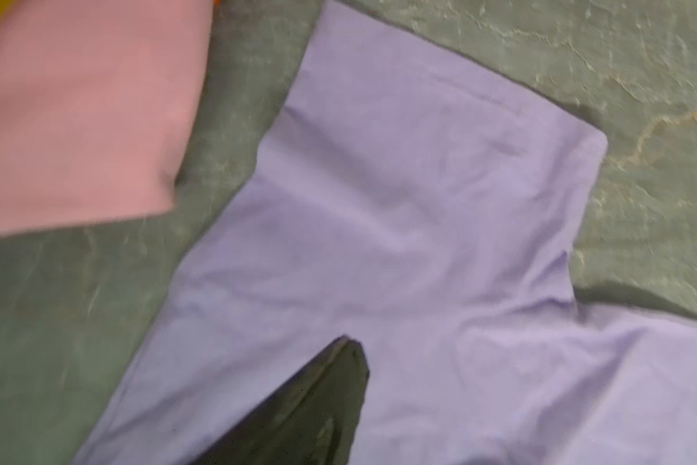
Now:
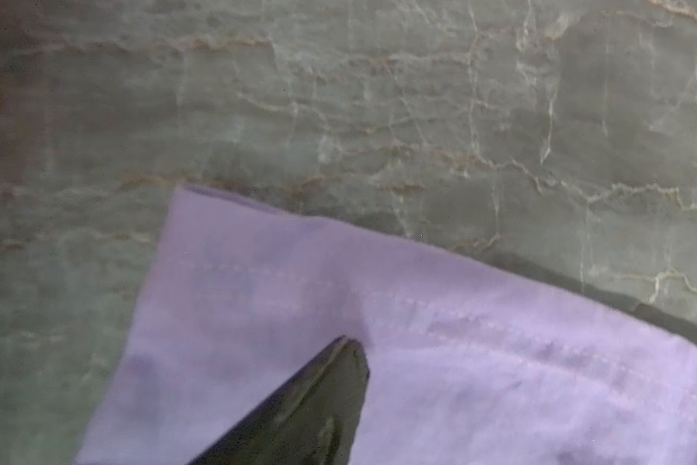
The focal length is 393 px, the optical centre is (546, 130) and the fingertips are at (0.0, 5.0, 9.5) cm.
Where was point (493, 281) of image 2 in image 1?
[459, 62]
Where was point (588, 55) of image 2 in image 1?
out of view
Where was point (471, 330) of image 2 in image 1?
[449, 81]
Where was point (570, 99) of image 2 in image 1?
out of view
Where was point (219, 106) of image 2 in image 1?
out of view
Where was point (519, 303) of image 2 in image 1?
[471, 74]
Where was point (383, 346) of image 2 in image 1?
[409, 81]
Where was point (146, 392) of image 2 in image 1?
[307, 88]
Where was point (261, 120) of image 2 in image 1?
out of view
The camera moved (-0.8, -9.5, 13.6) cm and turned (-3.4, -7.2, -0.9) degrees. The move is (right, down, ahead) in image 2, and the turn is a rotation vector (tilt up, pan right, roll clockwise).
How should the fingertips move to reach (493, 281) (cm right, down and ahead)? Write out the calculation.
Match in image 1: (459, 62)
Lens distortion: small, but non-square pixels can throw off triangulation
Estimated depth ≈ 11.4 cm
Right of the camera ≈ -1.5 cm
Down from the camera ≈ 4.1 cm
From the fingertips = (right, down, depth) − fingertips = (-1.5, 4.1, 11.4) − (0.0, 5.0, 9.5) = (-1.5, -0.9, 1.9) cm
Is that point where the fingertips would close? no
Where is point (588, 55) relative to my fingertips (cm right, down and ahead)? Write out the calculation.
Match in image 1: out of view, so can't triangulate
Estimated depth ≈ 12.3 cm
Right of the camera = (x − centre x) × depth ÷ focal length = (588 − 546) × 12.3 ÷ 393 = 1.3 cm
Down from the camera = (y − centre y) × depth ÷ focal length = (55 − 130) × 12.3 ÷ 393 = -2.3 cm
From the fingertips = (right, down, depth) − fingertips = (1.3, -2.3, 12.3) − (0.0, 5.0, 9.5) = (1.3, -7.3, 2.8) cm
Is that point where the fingertips would close? no
